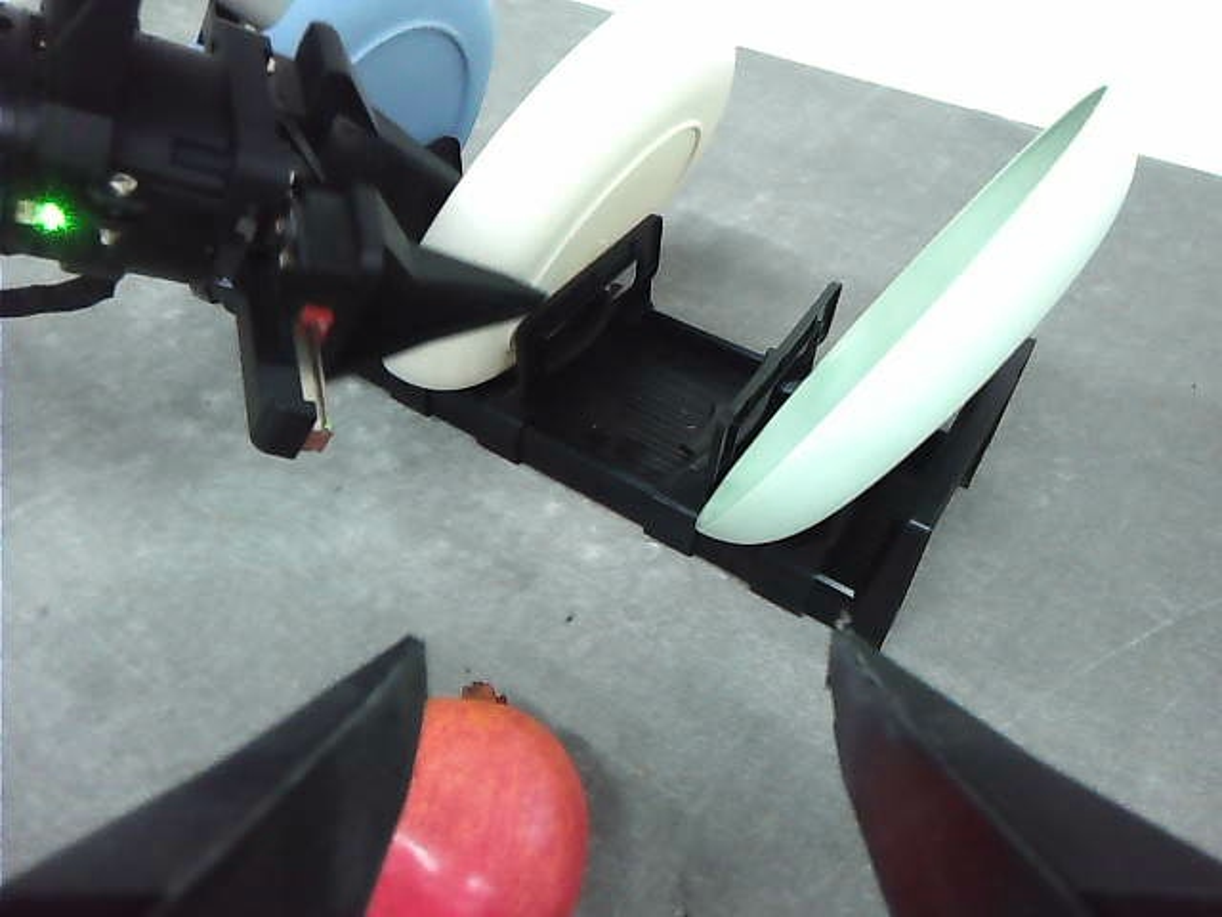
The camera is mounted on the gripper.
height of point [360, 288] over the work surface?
Roughly 0.139 metres
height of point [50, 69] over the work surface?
Roughly 0.199 metres
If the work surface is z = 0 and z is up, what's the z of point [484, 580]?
Roughly 0.000 metres
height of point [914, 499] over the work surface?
Roughly 0.075 metres
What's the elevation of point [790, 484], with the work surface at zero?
Roughly 0.108 metres
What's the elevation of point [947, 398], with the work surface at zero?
Roughly 0.138 metres
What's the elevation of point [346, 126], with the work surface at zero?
Roughly 0.160 metres
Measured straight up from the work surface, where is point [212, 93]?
Roughly 0.183 metres
